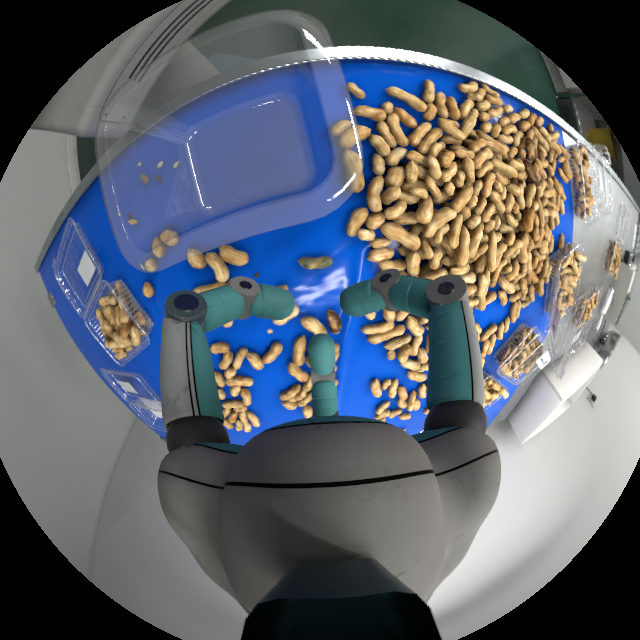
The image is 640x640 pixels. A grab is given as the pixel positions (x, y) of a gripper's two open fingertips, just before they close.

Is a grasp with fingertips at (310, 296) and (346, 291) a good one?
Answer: No

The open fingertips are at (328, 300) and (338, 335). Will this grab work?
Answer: Yes

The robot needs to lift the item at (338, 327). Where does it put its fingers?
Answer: [[319, 321], [347, 315]]

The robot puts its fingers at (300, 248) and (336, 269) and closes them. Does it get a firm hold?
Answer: No

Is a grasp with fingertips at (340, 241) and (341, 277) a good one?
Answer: No

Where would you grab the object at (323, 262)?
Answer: [[314, 246], [317, 275]]

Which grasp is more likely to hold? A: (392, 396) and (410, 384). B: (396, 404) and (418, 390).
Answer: A

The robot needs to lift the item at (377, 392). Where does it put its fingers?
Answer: [[365, 390], [410, 383]]

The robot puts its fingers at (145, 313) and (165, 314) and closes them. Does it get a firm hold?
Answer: No

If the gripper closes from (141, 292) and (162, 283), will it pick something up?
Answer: Yes

